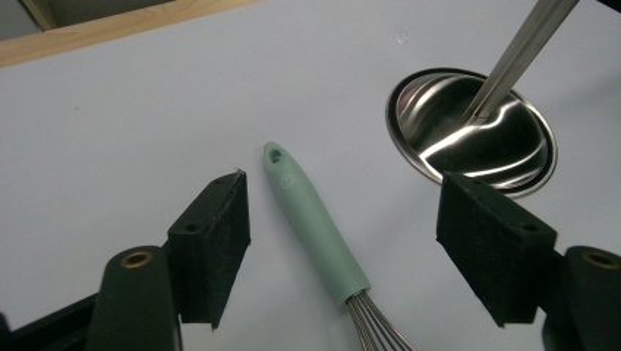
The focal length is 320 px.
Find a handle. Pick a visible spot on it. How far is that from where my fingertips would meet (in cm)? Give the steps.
Where the fingertips would meet: at (337, 196), depth: about 11.4 cm
Handle: at (346, 281), depth: about 17.3 cm
Ahead = object depth - fingertip depth = 17.3 - 11.4 = 5.9 cm
Right of the fingertips: about 1.0 cm
Down from the fingertips: about 5.0 cm
Distance = sqrt(ahead^2 + right^2 + down^2) = sqrt(5.9^2 + 1.0^2 + 5.0^2) = 7.8 cm
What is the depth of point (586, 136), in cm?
28.0
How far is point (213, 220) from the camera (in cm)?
7.4
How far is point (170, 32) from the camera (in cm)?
32.0
